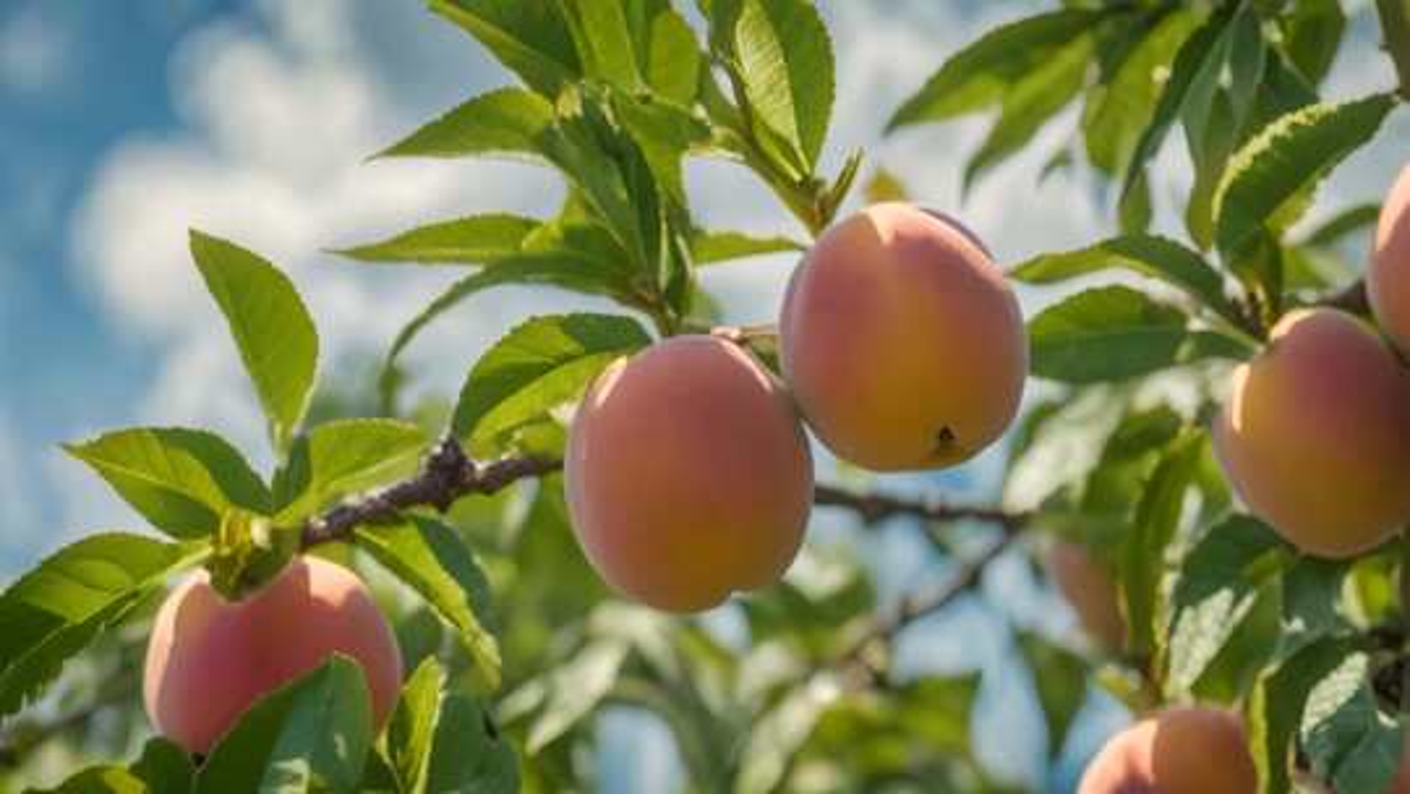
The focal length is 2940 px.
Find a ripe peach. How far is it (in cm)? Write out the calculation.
Location: (688, 474)
Edges: (682, 338), (693, 609)
Span in pixels = √((693 - 682)² + (609 - 338)²) = 271 px
Actual span ≈ 6.4 cm
Distance = focal length · actual span / span in pixels = 2940 · 6.4 / 271 = 69.4 cm
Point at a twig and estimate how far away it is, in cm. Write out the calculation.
Location: (426, 489)
Edges: (304, 528), (560, 460)
Span in pixels = √((560 - 304)² + (528 - 460)²) = 265 px
Actual span ≈ 6.9 cm
Distance = focal length · actual span / span in pixels = 2940 · 6.9 / 265 = 76.6 cm
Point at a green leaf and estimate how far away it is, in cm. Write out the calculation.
Location: (1155, 541)
Edges: (1129, 649), (1186, 432)
Span in pixels = √((1186 - 1129)² + (649 - 432)²) = 224 px
Actual span ≈ 6.5 cm
Distance = focal length · actual span / span in pixels = 2940 · 6.5 / 224 = 85.3 cm
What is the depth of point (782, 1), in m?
0.718
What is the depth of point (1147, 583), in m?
0.857
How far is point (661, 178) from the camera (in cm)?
74.4
